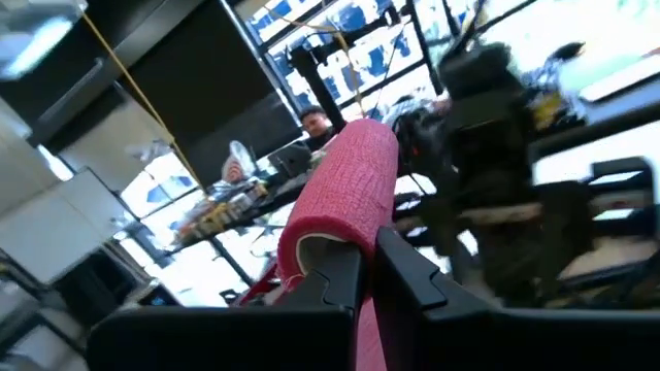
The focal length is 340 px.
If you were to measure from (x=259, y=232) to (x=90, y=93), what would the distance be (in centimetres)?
232.6

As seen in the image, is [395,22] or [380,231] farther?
[395,22]

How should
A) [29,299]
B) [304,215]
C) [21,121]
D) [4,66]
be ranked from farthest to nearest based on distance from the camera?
[21,121], [4,66], [29,299], [304,215]

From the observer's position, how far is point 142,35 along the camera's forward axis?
3154 mm

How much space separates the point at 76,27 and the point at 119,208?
77.86 inches

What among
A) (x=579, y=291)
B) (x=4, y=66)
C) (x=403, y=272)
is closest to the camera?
(x=403, y=272)

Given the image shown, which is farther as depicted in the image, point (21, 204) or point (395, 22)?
point (21, 204)

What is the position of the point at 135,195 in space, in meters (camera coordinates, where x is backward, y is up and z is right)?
(-3.986, -0.075, -2.376)

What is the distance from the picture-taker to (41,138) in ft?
12.495

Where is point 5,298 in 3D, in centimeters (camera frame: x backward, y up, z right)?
(-241.1, -79.7, -238.6)

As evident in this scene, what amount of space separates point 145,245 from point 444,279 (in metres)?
4.729

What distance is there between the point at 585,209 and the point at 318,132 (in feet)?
8.403

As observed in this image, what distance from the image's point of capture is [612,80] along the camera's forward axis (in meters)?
0.789

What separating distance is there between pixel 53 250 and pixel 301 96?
3060 mm

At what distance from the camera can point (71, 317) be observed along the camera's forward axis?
3.533 meters

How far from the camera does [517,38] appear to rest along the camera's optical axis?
2651mm

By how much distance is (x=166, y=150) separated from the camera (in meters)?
3.677

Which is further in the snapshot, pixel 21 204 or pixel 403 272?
pixel 21 204

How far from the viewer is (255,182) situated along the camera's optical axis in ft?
8.079

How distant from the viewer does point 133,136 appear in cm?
368.1

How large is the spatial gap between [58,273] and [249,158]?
7.707ft

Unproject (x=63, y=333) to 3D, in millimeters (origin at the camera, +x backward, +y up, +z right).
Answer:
(-2780, -1218, -2273)

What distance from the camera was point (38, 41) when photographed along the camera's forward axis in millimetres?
3015
